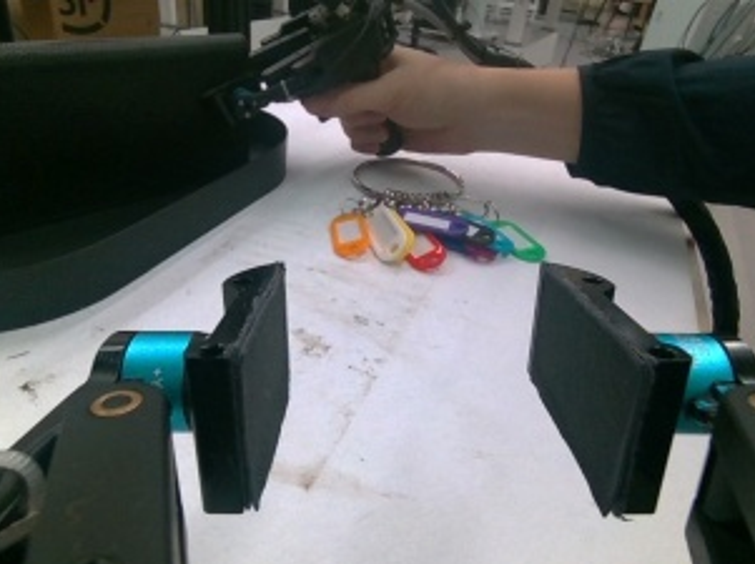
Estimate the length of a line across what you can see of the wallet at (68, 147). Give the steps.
True span ~ 9.5 cm
Edge pixels: (64, 42), (72, 215)
Span in pixels = sqrt((72 - 64)**2 + (215 - 42)**2) = 173 px
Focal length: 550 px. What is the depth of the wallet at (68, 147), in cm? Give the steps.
Distance = focal length * true span / span in pixels = 550 * 9.5 / 173 = 30.2 cm
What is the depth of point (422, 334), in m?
0.27
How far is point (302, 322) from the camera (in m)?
0.27
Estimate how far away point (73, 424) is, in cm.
6.4
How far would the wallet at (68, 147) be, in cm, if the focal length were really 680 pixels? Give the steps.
Distance = focal length * true span / span in pixels = 680 * 9.5 / 173 = 37.3 cm
